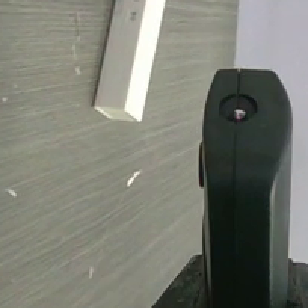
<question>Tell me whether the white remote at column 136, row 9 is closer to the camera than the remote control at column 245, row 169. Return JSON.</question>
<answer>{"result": false}</answer>
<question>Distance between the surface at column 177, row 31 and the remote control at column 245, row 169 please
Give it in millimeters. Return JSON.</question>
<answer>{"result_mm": 504}</answer>
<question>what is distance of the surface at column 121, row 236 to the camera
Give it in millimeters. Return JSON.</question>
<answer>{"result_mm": 515}</answer>
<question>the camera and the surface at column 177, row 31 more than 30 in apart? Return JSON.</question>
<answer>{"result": false}</answer>
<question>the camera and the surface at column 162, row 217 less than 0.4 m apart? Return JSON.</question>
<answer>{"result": false}</answer>
